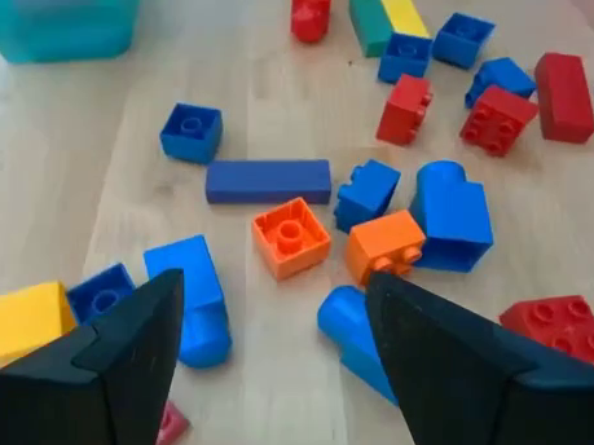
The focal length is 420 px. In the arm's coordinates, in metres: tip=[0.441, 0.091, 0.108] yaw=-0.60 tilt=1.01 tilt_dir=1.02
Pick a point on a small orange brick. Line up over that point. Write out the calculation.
Small orange brick: at (290, 234)
Going straight down, the gripper lands at: (276, 404)
Error right in the image ≈ 0.010 m
Error up in the image ≈ 0.082 m
Image right, in the arm's axes = (cos(yaw), sin(yaw)) = (cos(-0.60), sin(-0.60)) = (0.825, -0.565)
Image up, in the arm's axes = (-sin(yaw), cos(yaw)) = (0.565, 0.825)
Move = error right × image right + error up × image up = 0.010 × (0.825, -0.565) + 0.082 × (0.565, 0.825) = (0.055, 0.062) m
New position = tip + move = (0.441, 0.091) + (0.055, 0.062) = (0.496, 0.153) m
Length of the move = √(0.055² + 0.062²) = 0.083 m
Lined up to begin with (within 0.02 m)? 0.083 ≥ 0.02, so no
